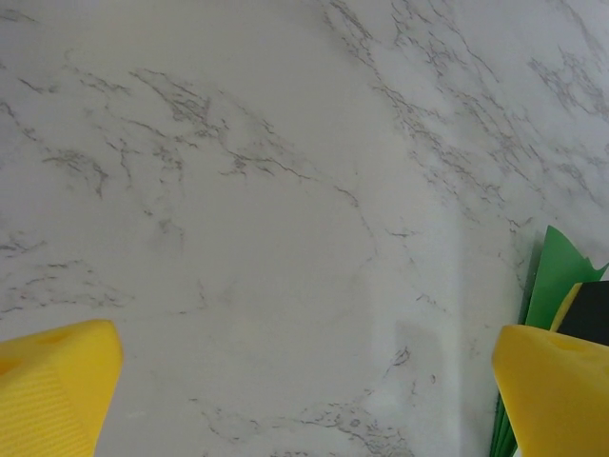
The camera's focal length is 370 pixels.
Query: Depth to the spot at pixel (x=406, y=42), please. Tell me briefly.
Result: The depth of the spot at pixel (x=406, y=42) is 10.0 in.
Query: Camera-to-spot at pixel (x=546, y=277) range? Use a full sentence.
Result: The image puts the spot at pixel (x=546, y=277) at a depth of 10.4 in.
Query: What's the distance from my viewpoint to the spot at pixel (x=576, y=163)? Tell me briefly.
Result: The depth of the spot at pixel (x=576, y=163) is 12.6 in.
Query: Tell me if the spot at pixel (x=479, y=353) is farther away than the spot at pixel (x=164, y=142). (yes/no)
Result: yes
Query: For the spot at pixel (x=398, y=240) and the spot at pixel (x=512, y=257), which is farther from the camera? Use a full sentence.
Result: Of the two, the spot at pixel (x=398, y=240) and the spot at pixel (x=512, y=257), the farther is the spot at pixel (x=512, y=257).
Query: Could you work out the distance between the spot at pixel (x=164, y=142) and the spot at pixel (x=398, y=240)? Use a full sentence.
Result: The Euclidean distance from the spot at pixel (x=164, y=142) to the spot at pixel (x=398, y=240) measures 5.5 in.
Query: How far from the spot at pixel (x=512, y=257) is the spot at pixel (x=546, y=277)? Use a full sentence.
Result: The Euclidean distance from the spot at pixel (x=546, y=277) to the spot at pixel (x=512, y=257) measures 1.1 in.
